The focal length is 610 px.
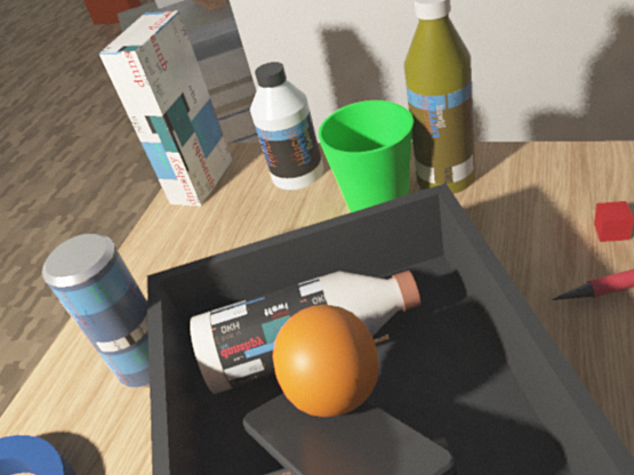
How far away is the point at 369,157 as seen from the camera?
0.546m

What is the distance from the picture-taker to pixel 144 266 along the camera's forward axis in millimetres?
633

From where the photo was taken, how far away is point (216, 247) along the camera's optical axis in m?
0.633

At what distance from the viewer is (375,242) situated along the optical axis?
0.526 meters

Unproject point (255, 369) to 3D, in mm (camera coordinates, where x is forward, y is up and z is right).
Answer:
(461, -99, -46)

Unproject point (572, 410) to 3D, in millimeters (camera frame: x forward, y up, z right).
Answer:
(354, -101, 150)

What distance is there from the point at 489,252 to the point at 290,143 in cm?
26.9

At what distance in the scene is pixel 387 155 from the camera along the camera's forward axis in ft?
1.806

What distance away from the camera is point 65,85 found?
2.622 meters

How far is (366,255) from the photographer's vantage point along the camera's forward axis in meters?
0.533

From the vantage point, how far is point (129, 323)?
0.471m

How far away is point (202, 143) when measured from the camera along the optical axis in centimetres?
68.3

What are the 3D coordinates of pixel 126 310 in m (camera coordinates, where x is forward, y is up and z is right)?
(0.464, -0.054, -0.143)

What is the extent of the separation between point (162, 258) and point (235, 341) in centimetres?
21.4
